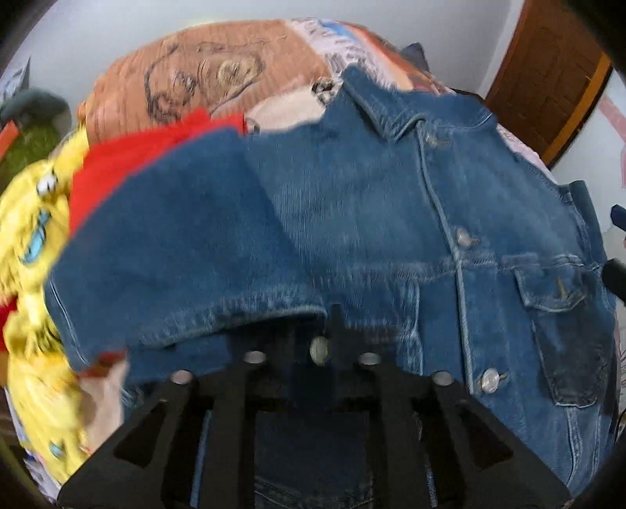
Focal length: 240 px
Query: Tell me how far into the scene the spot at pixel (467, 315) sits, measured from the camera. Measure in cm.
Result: Approx. 11.3 centimetres
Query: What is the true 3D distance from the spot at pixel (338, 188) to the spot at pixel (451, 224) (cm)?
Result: Approx. 8.2 centimetres
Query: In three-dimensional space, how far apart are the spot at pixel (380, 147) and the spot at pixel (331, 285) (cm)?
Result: Approx. 12.0 centimetres
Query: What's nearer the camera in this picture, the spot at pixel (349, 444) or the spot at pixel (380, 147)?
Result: The spot at pixel (349, 444)
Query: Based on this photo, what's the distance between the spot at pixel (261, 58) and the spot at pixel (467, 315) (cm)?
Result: Approx. 48.2 centimetres
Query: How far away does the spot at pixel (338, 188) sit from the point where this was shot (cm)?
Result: Approx. 15.5 centimetres
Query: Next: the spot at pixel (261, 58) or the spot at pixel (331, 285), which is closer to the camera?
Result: The spot at pixel (331, 285)
